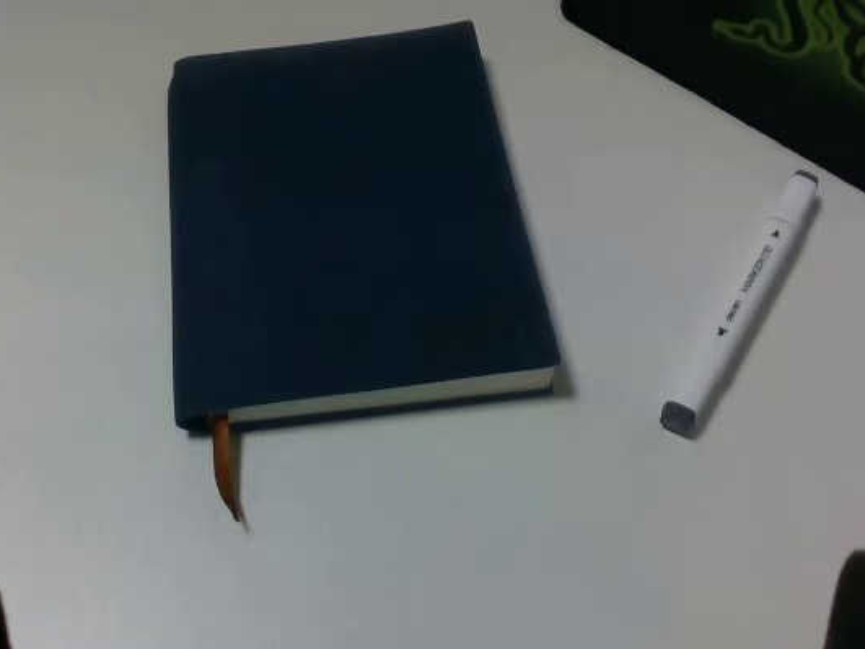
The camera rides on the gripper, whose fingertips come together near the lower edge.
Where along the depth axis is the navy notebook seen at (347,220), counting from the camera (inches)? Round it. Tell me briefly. 17in.
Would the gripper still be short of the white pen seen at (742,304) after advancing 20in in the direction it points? No.
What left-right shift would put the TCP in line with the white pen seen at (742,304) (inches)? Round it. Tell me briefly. Maybe 6in to the right.
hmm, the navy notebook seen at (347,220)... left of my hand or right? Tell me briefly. Left, I think.
